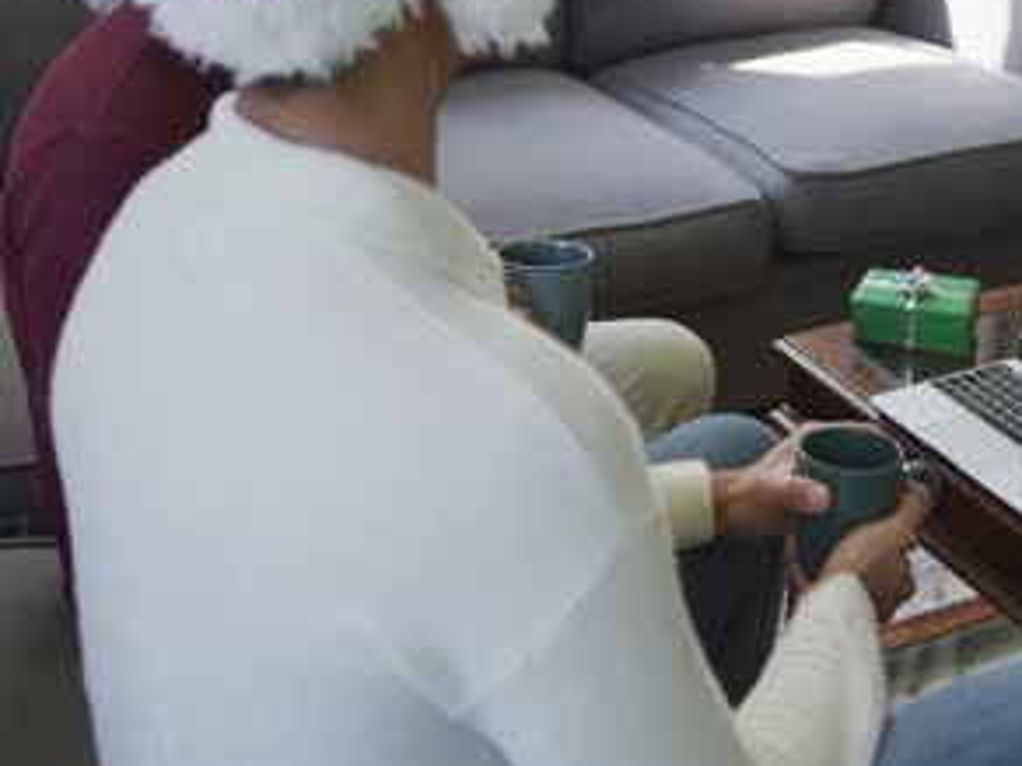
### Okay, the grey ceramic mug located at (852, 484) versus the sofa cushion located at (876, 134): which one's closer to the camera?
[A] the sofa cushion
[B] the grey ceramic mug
[B] the grey ceramic mug

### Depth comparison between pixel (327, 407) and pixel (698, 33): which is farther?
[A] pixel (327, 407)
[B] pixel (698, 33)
[B] pixel (698, 33)

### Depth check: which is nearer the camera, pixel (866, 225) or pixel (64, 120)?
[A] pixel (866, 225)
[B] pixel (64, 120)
[B] pixel (64, 120)

